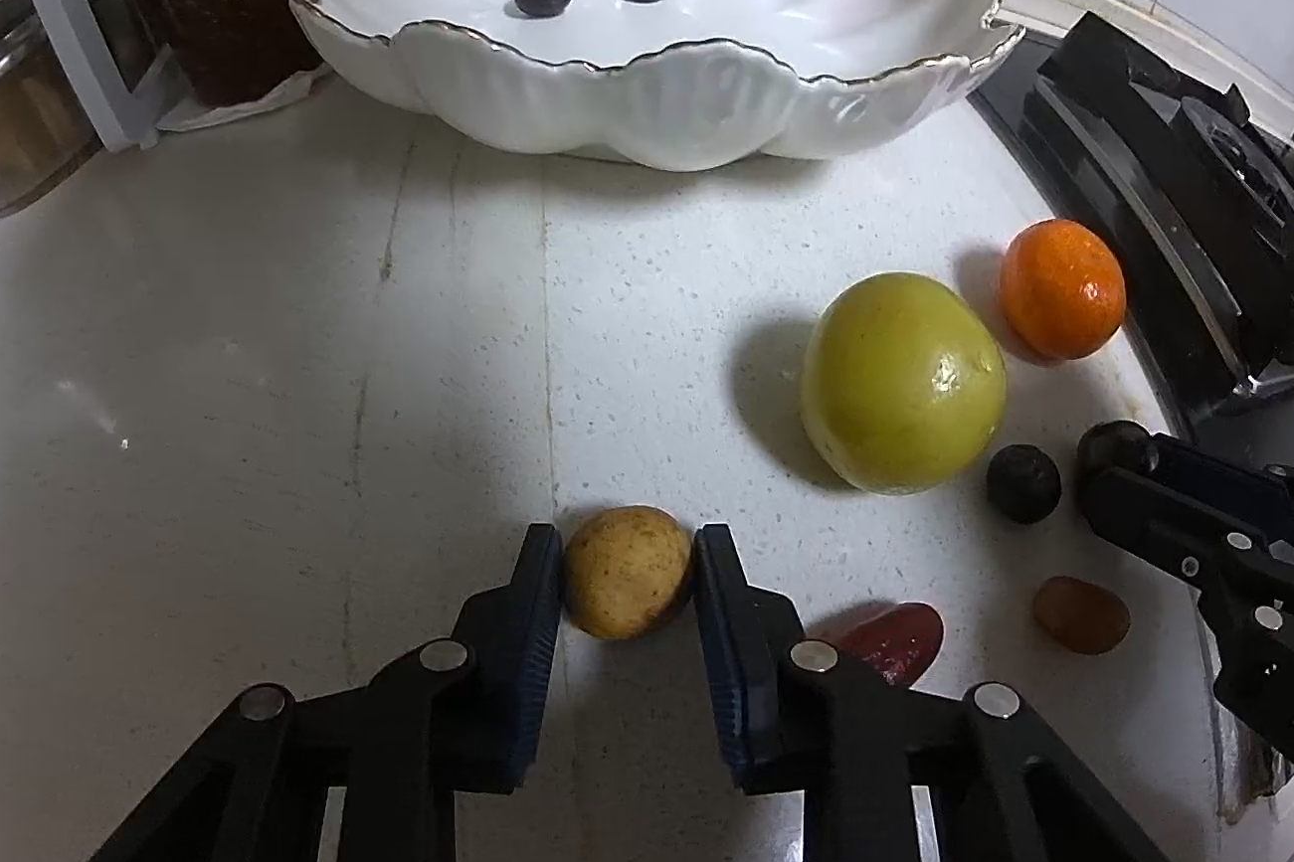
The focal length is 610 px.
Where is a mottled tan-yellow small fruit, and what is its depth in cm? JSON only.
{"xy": [625, 556], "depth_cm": 10.7}
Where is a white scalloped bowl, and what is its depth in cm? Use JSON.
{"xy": [808, 31], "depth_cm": 24.8}
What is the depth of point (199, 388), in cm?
14.8
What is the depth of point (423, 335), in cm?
16.0
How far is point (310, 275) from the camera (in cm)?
17.1
